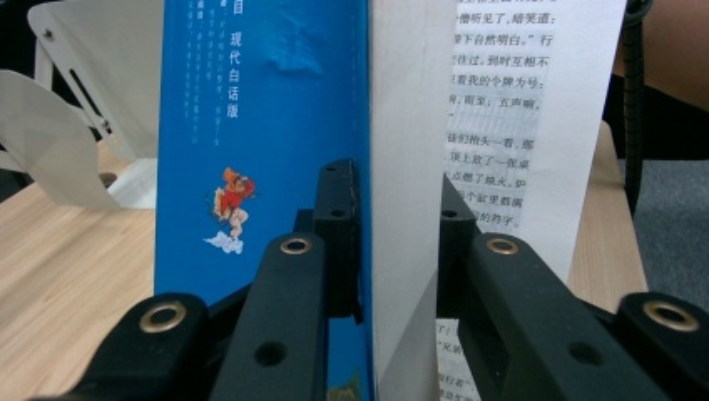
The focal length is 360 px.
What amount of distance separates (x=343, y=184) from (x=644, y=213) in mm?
1446

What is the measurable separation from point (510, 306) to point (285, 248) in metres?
0.04

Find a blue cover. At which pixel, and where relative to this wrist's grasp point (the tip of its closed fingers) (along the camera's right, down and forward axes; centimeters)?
(258, 126), offset (-5.4, -3.6, 5.5)

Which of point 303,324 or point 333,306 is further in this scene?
point 333,306

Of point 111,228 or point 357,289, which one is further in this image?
point 111,228

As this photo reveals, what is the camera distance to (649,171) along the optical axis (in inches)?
52.58

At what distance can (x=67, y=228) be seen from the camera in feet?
1.14

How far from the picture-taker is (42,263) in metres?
0.32

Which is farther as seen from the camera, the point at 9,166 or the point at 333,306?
the point at 9,166

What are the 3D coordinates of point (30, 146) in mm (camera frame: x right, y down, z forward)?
(-270, -46, 300)

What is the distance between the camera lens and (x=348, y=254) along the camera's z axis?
8.4 cm

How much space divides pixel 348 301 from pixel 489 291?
3.2 centimetres

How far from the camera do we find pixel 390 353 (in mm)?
76

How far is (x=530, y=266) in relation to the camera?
7.1cm

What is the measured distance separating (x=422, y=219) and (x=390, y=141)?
0.02m

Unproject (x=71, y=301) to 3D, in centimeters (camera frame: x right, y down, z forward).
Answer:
(-22.0, 7.8, 27.9)

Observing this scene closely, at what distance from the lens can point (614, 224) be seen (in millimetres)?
284

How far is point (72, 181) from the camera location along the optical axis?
12.74 inches
